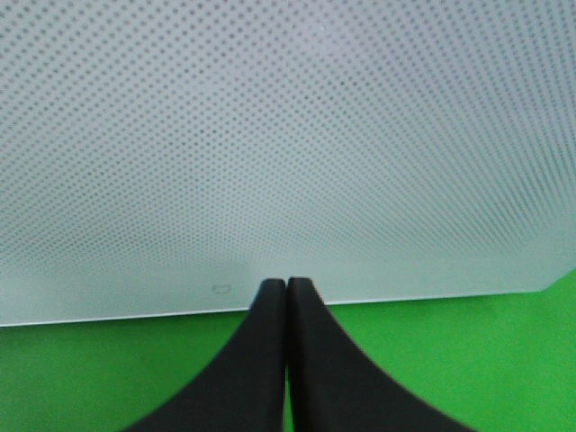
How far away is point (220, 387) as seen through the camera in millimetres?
70

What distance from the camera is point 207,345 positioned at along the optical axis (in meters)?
0.227

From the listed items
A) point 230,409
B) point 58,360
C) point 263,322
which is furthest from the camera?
point 58,360

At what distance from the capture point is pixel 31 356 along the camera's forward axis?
21.6 centimetres

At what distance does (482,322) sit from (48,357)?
0.226m

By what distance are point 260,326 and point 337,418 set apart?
3.3 cm

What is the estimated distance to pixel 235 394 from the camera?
6.7 centimetres

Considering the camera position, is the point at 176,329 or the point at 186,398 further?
the point at 176,329

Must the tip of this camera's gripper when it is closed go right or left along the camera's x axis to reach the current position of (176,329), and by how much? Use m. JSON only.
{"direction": "left", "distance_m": 0.057}

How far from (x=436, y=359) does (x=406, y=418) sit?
0.191 m

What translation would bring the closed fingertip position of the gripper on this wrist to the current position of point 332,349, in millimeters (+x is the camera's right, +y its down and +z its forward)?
(9, -4, -39)

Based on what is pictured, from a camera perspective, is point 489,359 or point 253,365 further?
point 489,359

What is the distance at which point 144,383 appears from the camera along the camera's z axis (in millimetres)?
213

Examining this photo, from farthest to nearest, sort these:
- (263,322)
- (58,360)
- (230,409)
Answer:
(58,360) > (263,322) > (230,409)

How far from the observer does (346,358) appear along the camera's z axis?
0.260 ft

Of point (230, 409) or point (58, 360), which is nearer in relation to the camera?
point (230, 409)

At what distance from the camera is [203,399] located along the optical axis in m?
0.066

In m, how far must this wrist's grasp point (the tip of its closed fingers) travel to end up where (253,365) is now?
0.044

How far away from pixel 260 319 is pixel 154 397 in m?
0.146

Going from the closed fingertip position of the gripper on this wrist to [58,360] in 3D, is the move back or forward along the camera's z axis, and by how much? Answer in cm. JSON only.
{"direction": "forward", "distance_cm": 9.6}

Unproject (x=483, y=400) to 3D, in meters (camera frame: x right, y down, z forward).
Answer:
(0.098, 0.101, 0.222)

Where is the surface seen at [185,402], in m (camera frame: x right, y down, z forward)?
(-0.015, 0.030, 0.065)

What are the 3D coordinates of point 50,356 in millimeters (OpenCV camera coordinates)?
(-114, 78, 217)

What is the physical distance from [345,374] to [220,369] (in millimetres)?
21

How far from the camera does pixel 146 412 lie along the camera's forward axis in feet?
0.674

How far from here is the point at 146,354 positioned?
222mm
